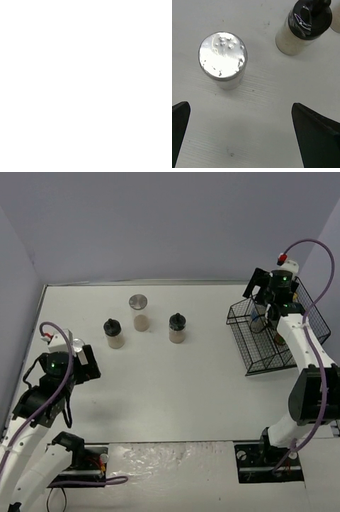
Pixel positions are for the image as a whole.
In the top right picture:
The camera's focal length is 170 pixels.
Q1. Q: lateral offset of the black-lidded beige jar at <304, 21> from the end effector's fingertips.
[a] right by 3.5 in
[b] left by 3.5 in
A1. [a] right by 3.5 in

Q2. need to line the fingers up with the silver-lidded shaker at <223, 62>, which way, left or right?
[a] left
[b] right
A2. [a] left

